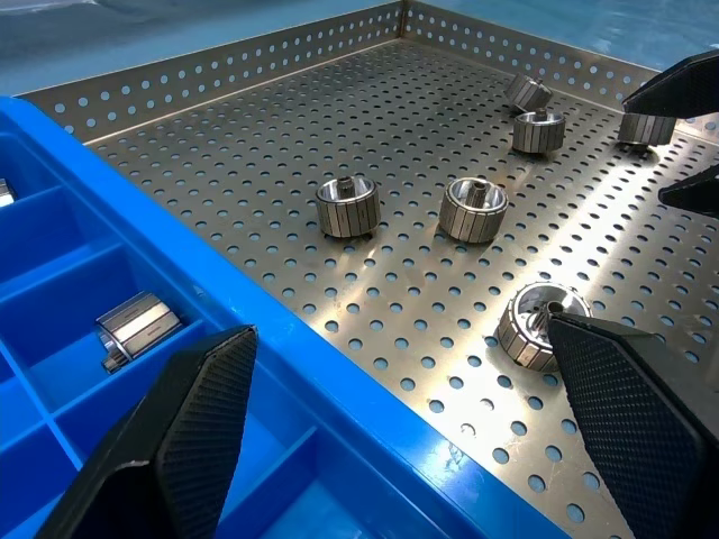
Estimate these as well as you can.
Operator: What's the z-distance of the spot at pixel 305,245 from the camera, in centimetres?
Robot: 25.9
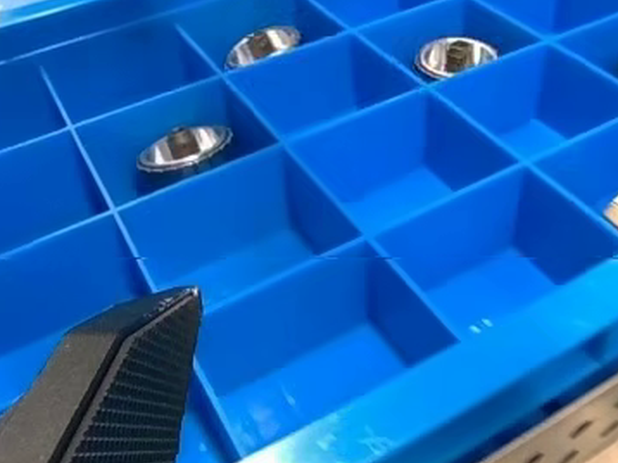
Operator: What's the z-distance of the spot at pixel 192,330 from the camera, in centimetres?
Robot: 10.2
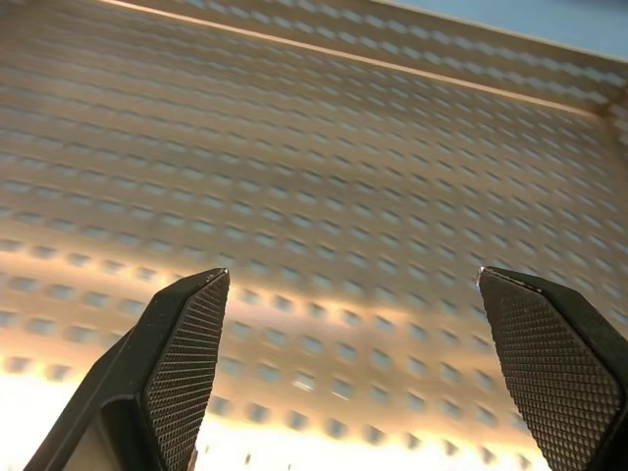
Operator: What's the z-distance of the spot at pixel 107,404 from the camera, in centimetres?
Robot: 5.5
